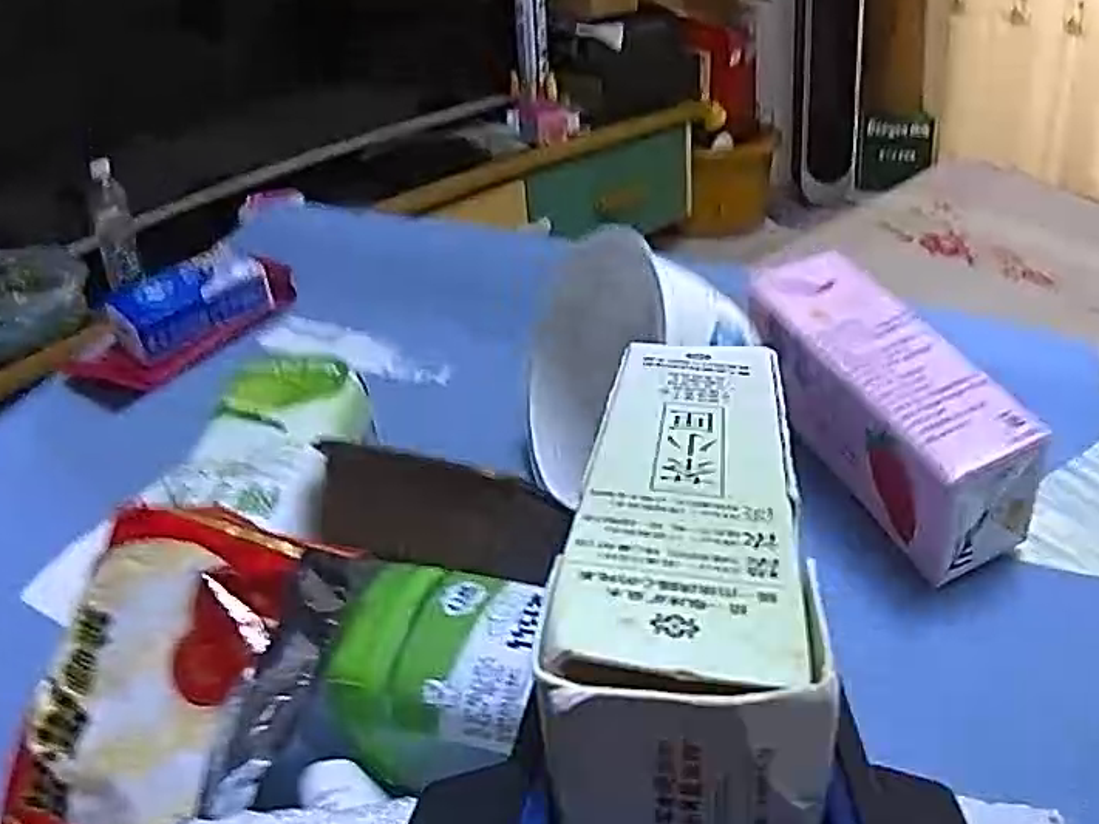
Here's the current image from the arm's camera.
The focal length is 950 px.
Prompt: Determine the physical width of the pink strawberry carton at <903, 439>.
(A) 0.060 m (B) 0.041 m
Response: A

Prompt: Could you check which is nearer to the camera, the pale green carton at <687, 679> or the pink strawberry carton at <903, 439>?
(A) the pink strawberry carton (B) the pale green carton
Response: B

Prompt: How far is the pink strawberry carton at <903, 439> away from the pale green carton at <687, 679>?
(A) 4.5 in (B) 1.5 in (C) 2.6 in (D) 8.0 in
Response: D

